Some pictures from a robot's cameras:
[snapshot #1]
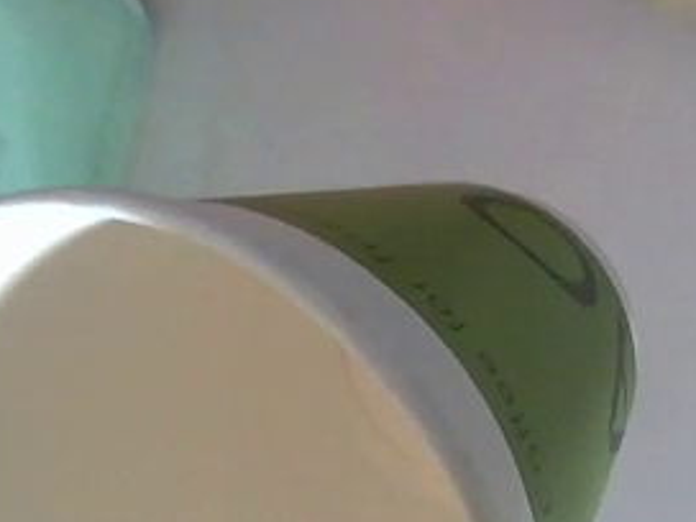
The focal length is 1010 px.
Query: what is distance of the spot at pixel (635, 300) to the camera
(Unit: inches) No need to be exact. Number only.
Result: 17
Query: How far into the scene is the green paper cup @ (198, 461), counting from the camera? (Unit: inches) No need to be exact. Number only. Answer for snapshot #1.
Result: 6
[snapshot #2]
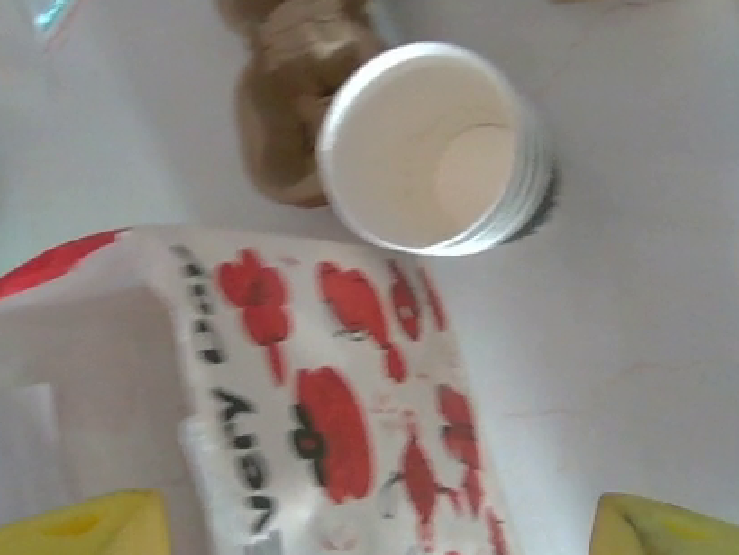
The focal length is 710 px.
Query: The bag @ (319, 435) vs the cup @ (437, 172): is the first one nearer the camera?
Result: Yes
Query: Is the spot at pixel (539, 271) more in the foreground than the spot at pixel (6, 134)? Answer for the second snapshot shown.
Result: Yes
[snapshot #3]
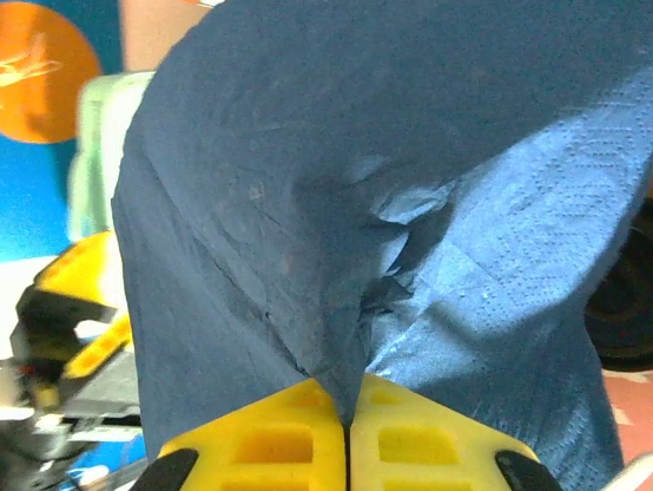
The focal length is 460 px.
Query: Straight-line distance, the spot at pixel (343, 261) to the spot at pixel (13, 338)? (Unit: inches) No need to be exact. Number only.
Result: 12
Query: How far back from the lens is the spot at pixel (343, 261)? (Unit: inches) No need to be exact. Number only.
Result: 3
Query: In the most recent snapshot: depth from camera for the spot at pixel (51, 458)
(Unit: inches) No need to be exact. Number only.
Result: 11
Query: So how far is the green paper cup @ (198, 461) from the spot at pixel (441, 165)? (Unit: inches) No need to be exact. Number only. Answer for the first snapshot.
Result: 15
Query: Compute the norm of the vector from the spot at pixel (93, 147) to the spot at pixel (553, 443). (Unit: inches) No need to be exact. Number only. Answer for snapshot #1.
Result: 22
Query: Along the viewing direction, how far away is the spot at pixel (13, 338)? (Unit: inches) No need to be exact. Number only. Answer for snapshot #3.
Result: 12
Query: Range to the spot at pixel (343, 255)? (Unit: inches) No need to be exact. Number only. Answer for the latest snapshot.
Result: 3
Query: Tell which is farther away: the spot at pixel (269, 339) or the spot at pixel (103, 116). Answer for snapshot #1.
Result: spot at pixel (103, 116)
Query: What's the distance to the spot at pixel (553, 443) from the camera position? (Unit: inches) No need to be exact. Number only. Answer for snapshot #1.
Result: 4
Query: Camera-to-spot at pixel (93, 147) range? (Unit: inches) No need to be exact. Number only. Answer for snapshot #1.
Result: 25
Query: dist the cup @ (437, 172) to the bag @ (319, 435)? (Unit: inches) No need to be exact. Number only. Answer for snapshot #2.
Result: 7
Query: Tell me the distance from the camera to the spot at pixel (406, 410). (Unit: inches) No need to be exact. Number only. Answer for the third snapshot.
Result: 3
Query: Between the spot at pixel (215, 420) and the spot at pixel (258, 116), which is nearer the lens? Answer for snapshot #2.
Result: spot at pixel (215, 420)
